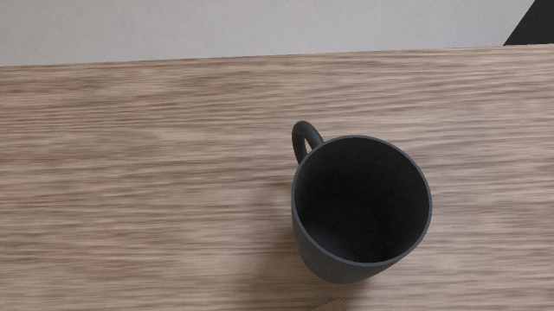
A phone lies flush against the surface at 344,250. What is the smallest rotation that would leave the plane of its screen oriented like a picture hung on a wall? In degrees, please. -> 90 deg.
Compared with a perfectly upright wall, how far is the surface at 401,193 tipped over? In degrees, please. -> 2 deg.
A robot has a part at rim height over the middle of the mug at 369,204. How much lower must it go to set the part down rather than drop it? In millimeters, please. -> 93 mm.
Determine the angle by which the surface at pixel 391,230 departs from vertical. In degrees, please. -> 5 deg.
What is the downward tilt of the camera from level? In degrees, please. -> 63 deg.
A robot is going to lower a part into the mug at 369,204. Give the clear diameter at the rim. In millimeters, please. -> 77 mm.
